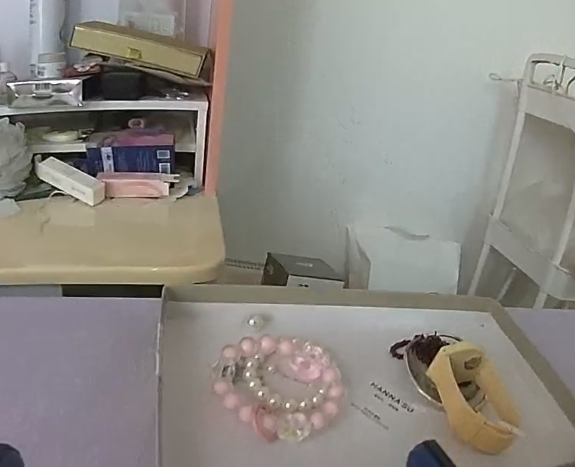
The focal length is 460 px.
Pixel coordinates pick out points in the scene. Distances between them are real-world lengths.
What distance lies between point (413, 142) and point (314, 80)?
0.234 metres

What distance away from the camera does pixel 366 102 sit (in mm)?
846

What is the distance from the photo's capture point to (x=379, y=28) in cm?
78.7

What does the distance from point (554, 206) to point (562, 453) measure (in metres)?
0.613

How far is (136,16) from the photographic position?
0.660m

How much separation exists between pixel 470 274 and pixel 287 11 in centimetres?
66.4

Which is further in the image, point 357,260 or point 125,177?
point 357,260

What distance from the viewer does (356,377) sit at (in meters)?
0.309

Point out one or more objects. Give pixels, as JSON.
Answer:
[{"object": "shallow grey cardboard tray", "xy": [165, 416]}]

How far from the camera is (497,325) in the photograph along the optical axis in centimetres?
39.0

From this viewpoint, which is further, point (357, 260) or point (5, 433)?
point (357, 260)

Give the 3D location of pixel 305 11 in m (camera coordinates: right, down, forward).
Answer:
(0.043, -0.396, 0.756)

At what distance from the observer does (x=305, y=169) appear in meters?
0.881

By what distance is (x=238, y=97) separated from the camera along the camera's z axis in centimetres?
80.0

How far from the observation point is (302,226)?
0.930 metres

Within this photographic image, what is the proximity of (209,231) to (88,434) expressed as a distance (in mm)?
308

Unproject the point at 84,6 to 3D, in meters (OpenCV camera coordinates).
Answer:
(-0.314, -0.398, 0.657)

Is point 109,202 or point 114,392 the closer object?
point 114,392
